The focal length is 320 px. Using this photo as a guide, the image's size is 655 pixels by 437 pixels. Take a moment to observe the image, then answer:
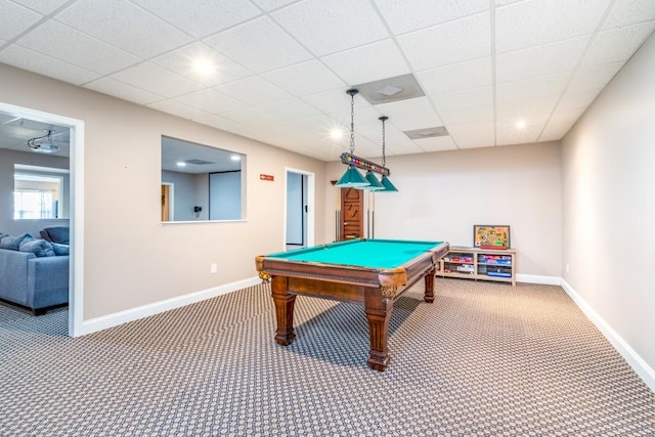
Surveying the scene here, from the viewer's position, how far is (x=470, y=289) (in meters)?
5.02

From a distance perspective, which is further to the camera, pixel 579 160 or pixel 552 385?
pixel 579 160

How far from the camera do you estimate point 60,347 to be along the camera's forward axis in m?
2.83

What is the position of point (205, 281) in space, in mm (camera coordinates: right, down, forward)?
(-1677, 870, 4434)

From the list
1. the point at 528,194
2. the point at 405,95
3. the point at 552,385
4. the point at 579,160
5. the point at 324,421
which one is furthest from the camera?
the point at 528,194

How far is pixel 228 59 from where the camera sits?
253 cm

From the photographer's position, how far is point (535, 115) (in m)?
3.88

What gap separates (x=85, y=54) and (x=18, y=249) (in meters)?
3.13

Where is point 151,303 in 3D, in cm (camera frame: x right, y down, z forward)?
(-204, 99, 375)

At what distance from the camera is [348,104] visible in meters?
3.54

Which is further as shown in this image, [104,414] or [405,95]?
[405,95]

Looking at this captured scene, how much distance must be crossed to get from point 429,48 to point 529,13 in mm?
630

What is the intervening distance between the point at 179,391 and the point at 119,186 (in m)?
2.33

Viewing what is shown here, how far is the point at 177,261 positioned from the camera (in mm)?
4070

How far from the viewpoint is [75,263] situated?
310cm

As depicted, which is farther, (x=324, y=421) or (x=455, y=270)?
(x=455, y=270)

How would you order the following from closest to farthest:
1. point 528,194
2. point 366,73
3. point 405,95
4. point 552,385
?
point 552,385
point 366,73
point 405,95
point 528,194

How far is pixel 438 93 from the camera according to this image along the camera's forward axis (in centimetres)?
323

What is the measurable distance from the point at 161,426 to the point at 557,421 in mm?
2224

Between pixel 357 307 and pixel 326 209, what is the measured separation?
3.52m

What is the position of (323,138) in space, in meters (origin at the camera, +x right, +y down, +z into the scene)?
(-0.06, -1.25, 5.07)

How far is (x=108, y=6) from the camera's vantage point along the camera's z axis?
6.20ft

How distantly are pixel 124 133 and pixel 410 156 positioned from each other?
4845 mm
